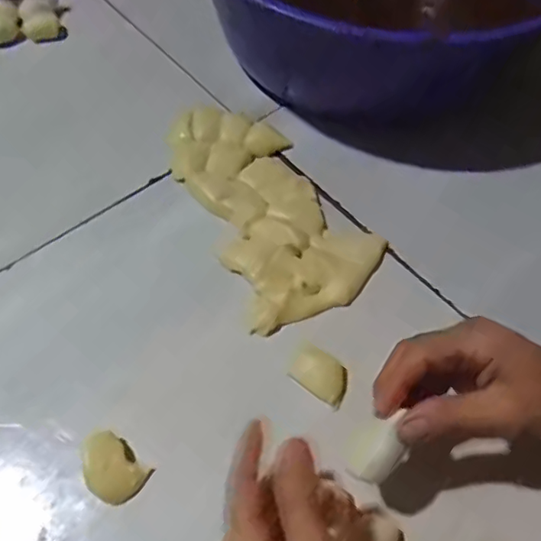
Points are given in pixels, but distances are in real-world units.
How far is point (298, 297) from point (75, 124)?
477mm

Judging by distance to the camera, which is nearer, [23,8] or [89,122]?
[23,8]

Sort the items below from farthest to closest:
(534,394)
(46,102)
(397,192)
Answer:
(46,102)
(397,192)
(534,394)

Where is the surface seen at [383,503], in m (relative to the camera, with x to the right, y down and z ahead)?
(0.080, 0.164, 0.375)

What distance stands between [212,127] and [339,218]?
0.546 feet

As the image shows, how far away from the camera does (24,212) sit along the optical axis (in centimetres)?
76.8

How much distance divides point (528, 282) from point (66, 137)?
2.047ft

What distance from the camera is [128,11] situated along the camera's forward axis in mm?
649

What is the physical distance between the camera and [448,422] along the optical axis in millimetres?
302

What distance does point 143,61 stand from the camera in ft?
2.222

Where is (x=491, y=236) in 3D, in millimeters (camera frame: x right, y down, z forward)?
(229, -35, 550)

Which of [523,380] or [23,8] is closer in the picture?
[523,380]

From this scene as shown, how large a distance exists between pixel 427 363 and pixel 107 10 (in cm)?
59.5

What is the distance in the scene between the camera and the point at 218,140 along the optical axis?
1.775 feet

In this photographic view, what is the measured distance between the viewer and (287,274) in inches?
17.85

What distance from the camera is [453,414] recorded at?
302 millimetres

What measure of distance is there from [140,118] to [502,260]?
489mm

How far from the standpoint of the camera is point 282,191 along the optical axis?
0.503 meters

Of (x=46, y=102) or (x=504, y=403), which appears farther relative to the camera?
(x=46, y=102)

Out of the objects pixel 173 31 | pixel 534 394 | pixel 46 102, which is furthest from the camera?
pixel 46 102

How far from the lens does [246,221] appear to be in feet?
1.570

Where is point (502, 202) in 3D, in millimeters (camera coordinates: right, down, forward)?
(228, -67, 523)

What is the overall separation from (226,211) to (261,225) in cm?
3.9
